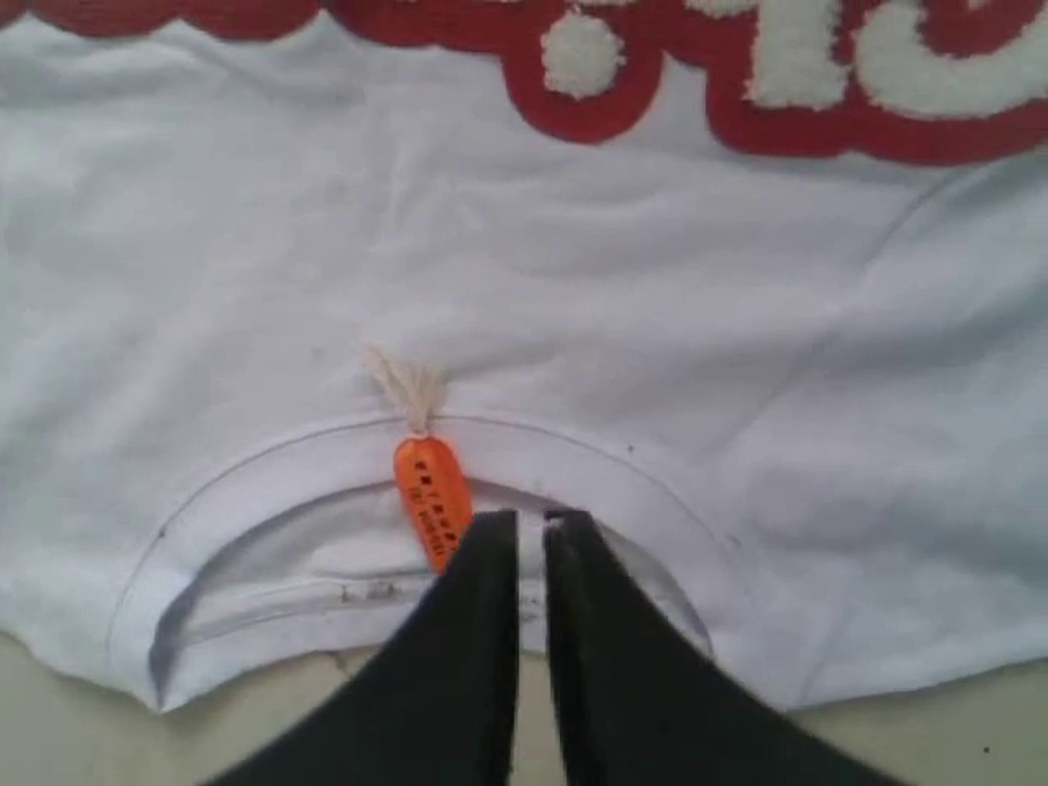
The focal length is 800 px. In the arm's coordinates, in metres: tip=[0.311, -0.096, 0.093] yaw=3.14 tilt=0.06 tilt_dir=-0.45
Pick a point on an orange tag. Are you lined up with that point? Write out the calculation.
Orange tag: at (431, 482)
Where the gripper would land: (548, 338)
Gap right in the image ~ -0.033 m
Gap up in the image ~ -0.041 m
Image right, in the arm's axes = (cos(yaw), sin(yaw)) = (cos(3.14), sin(3.14)) = (-1.000, 0.002)
Image up, in the arm's axes = (-sin(yaw), cos(yaw)) = (-0.002, -1.000)
Move = gap right * image right + gap up * image up = -0.033 * (-1.000, 0.002) + (-0.041) * (-0.002, -1.000) = (0.033, 0.041) m
Target = tip + move = (0.311, -0.096) + (0.033, 0.041) = (0.344, -0.055) m
Length of the move = sqrt(0.033**2 + 0.041**2) = 0.053 m
Lined up (within 0.02 m)? 0.053 >= 0.02, so no
